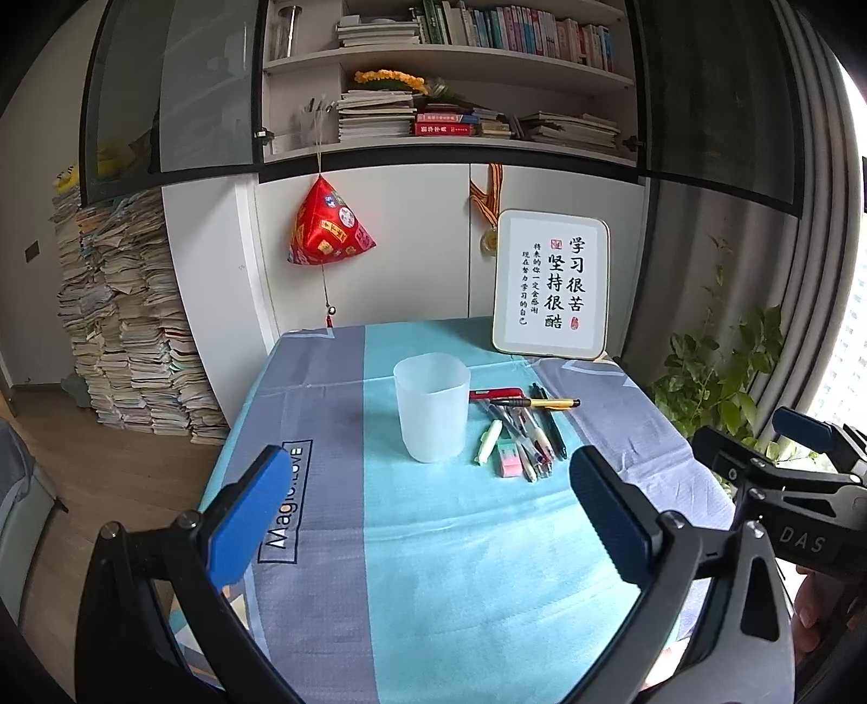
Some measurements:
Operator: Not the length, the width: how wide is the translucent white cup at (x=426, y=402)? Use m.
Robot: 0.067m.
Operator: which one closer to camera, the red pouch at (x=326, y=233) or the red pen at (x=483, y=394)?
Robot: The red pen.
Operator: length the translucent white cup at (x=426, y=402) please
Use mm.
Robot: 114mm.
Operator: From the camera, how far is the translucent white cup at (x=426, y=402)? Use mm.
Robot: 299mm.
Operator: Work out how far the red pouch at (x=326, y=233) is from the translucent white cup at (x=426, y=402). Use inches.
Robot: 18.0in.
